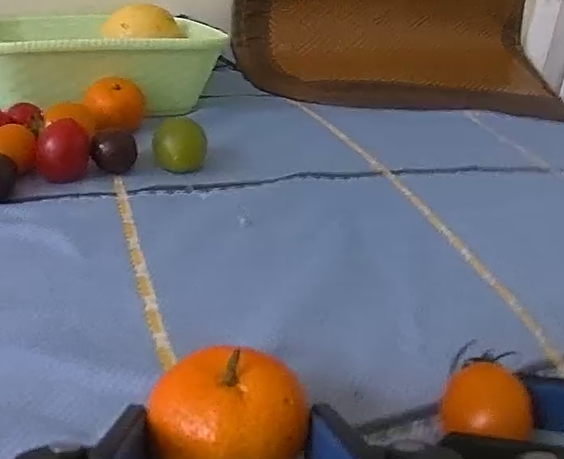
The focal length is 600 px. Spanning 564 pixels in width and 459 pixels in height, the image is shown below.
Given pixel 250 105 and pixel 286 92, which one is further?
pixel 286 92

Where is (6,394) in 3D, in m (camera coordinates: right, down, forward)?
(-0.081, 0.048, 0.158)

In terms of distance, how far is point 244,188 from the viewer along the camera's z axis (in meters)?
0.295

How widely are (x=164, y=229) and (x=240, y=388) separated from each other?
128mm

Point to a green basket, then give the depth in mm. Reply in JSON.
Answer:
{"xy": [102, 65], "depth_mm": 338}

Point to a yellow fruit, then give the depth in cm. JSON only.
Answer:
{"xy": [142, 22], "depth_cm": 42.6}

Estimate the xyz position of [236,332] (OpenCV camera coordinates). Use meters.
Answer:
(-0.015, 0.035, 0.201)

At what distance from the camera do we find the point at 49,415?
0.512ft

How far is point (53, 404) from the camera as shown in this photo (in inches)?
6.27

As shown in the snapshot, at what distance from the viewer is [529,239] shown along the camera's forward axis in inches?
11.86

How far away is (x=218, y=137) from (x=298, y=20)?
24.2 cm

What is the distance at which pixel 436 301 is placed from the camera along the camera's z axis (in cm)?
23.7

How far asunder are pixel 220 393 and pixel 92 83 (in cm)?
26.4

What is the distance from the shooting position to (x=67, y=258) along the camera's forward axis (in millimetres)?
223

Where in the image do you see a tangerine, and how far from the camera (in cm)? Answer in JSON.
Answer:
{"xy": [227, 419], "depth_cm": 13.0}

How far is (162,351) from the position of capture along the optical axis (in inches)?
7.38

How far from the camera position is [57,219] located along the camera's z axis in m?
0.247

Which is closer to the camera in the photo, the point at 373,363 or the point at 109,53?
the point at 373,363

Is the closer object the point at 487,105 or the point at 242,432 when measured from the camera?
the point at 242,432

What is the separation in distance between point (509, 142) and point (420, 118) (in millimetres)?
73
